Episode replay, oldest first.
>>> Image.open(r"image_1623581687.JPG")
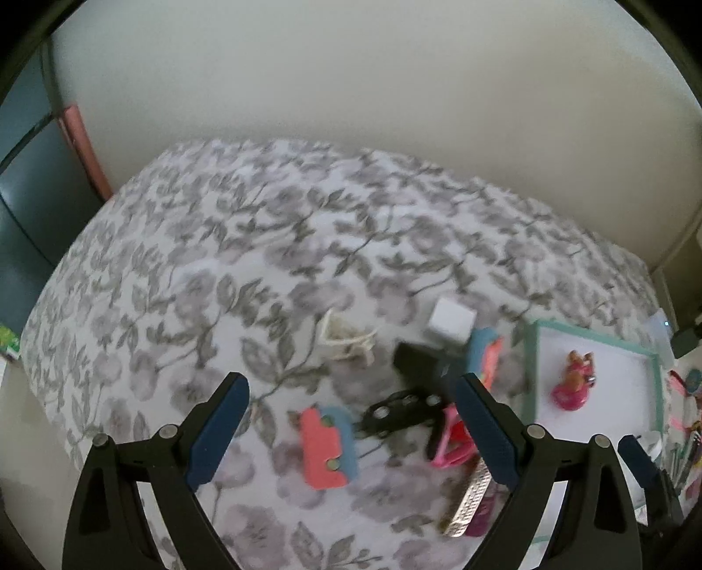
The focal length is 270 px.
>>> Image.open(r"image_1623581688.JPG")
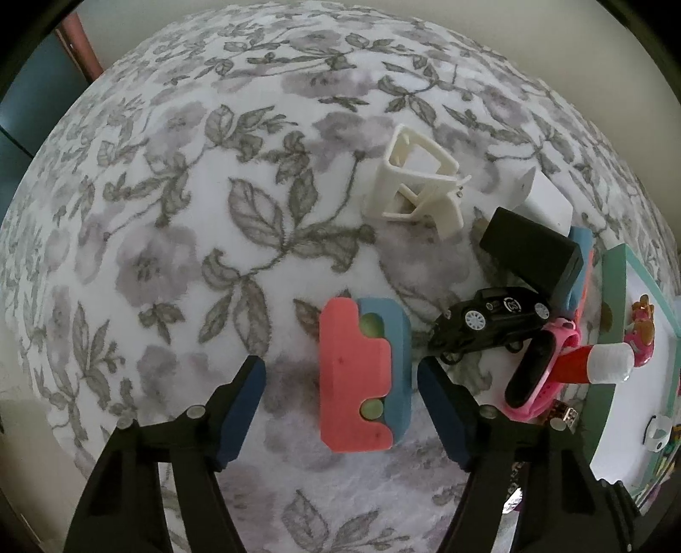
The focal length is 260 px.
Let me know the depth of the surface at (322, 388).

11.1cm.

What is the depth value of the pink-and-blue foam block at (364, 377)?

10.8cm.

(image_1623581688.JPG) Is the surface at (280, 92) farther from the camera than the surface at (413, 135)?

Yes.

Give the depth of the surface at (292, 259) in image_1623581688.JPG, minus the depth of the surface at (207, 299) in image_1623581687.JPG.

-15.2cm.

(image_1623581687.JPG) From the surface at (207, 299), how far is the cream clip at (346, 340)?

18.3cm.

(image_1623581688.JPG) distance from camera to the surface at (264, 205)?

14.4cm.

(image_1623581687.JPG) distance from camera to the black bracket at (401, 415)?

20.0cm.

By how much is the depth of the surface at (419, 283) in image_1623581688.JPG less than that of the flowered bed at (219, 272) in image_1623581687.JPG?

17.3cm.

